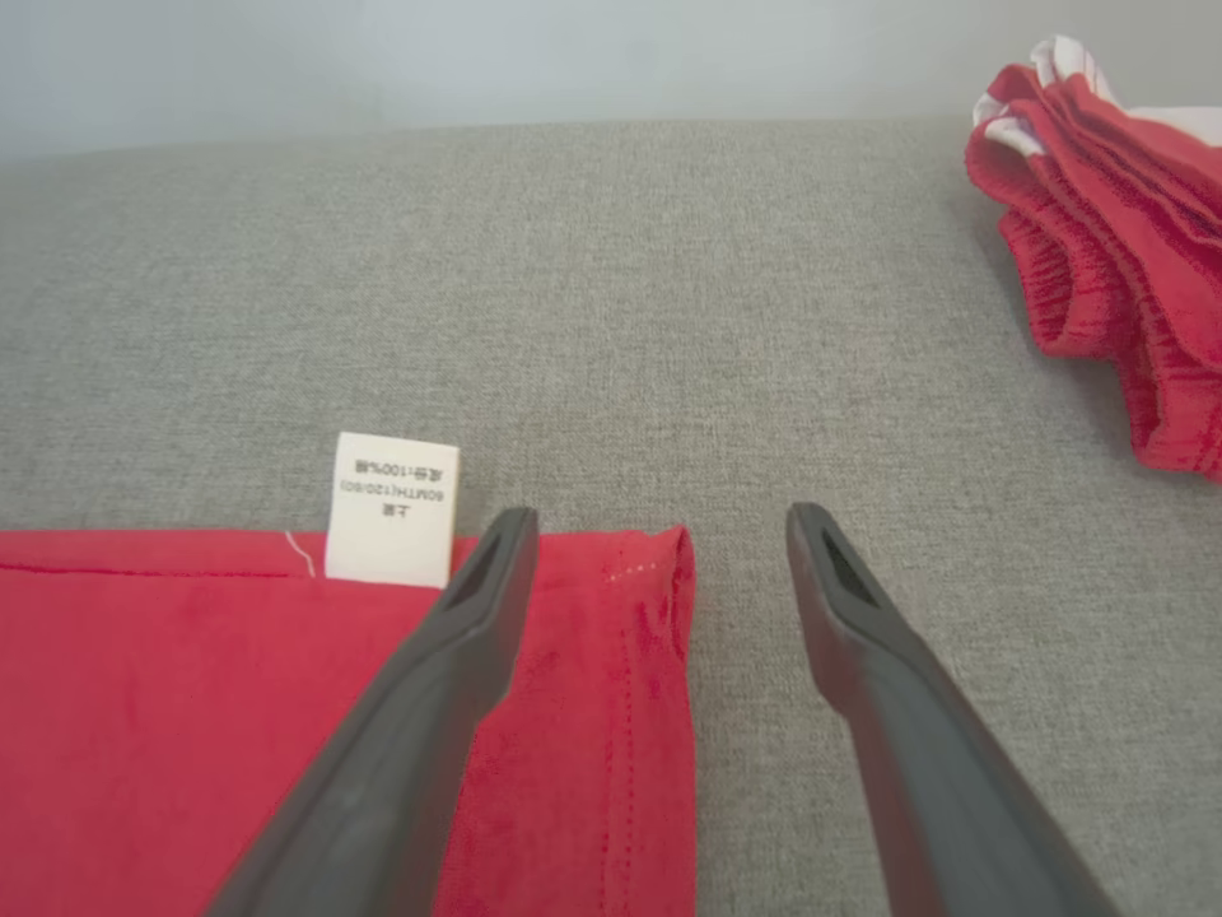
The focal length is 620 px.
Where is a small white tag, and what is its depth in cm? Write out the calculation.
Location: (391, 530)
Edge pixels: (385, 582), (401, 439)
Apparent size = √((401 - 385)² + (582 - 439)²) = 144 px
Actual size ≈ 3.2 cm
Depth = focal length · actual size / apparent size = 620 · 3.2 / 144 = 13.8 cm
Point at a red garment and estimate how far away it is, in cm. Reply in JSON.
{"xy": [119, 673], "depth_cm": 13.3}
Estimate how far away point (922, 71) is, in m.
0.371
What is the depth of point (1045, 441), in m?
0.171
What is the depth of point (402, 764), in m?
0.065
